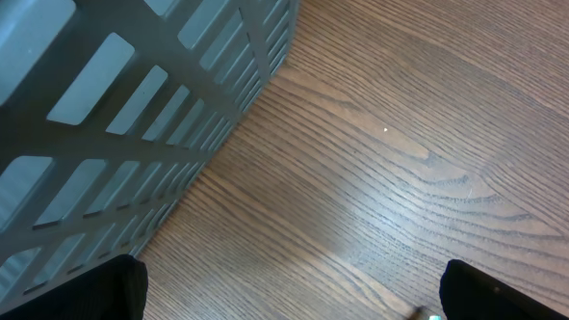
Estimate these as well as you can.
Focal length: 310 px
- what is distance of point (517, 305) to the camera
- 65 mm
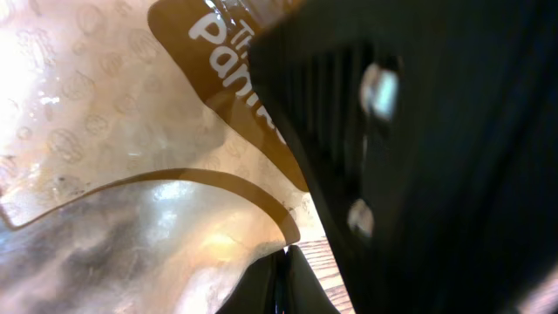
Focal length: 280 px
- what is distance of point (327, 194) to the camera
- 66 mm
